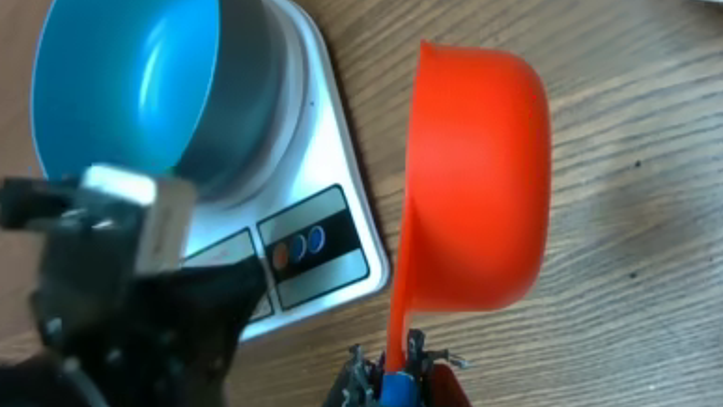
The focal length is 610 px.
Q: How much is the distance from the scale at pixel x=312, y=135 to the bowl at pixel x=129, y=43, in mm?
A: 146
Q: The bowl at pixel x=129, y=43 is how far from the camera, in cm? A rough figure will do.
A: 40
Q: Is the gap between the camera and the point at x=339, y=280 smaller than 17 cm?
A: No
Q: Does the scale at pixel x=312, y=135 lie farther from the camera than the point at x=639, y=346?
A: Yes
